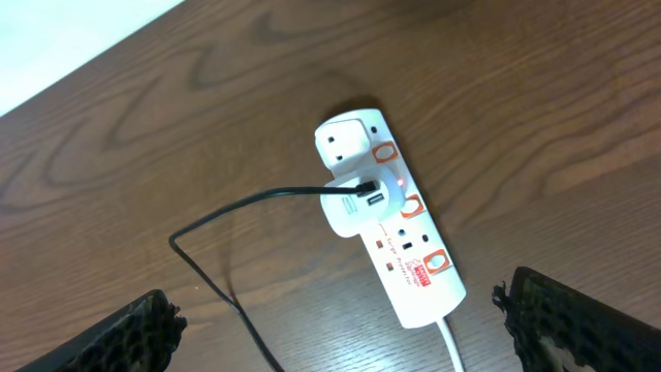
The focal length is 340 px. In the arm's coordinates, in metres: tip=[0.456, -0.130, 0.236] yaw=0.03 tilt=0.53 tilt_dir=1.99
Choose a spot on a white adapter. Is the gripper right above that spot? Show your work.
White adapter: pixel (390, 221)
Going straight down, the gripper lands at: (379, 235)
Error right in the image ≈ 0.010 m
Error up in the image ≈ 0.013 m
Image right, in the arm's axes = (cos(yaw), sin(yaw)) = (cos(0.03), sin(0.03)) = (1.000, 0.030)
Image up, in the arm's axes = (-sin(yaw), cos(yaw)) = (-0.030, 1.000)
Move = error right × image right + error up × image up = 0.010 × (1.000, 0.030) + 0.013 × (-0.030, 1.000) = (0.010, 0.013) m
Goal = tip + move = (0.456, -0.130) + (0.010, 0.013) = (0.466, -0.117) m
Distance to move = √(0.010² + 0.013²) = 0.016 m
Lined up (within 0.02 m)? 0.016 < 0.02, so yes
